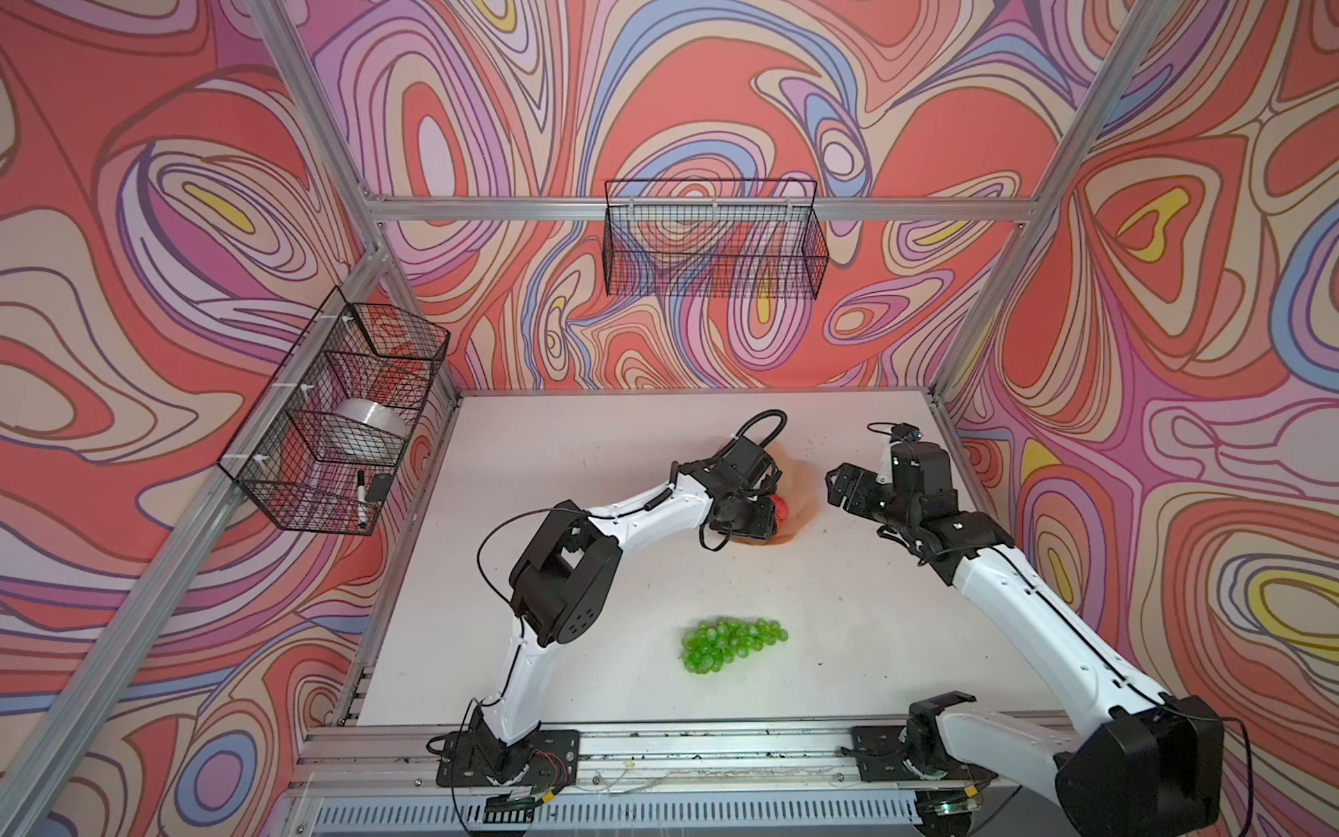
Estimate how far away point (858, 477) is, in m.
0.736
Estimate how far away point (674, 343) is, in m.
1.183
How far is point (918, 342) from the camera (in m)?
1.186
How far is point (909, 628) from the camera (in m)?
0.883
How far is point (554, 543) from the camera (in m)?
0.542
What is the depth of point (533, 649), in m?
0.557
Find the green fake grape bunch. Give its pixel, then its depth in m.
(712, 644), 0.809 m
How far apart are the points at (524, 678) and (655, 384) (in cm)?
81.0
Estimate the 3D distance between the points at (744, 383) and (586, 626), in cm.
84.3
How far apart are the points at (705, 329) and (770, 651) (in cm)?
68.3
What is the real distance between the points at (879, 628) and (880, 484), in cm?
29.9
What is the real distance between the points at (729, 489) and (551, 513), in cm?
25.3
